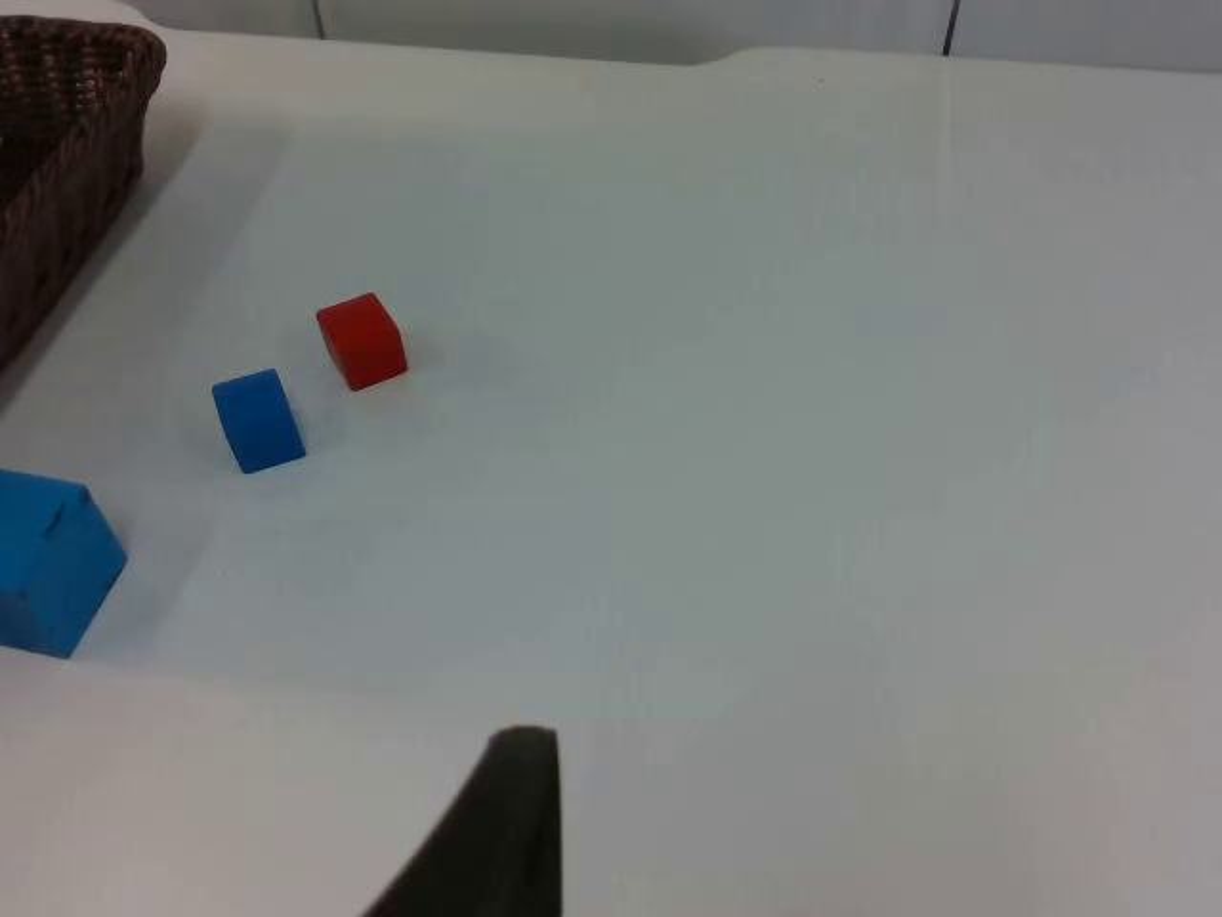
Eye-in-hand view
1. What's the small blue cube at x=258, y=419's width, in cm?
~3.0 centimetres
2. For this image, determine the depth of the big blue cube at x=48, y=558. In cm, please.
~43.1 centimetres
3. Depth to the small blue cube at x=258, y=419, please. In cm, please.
~49.5 centimetres
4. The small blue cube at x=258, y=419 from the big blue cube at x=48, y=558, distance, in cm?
~10.2 centimetres
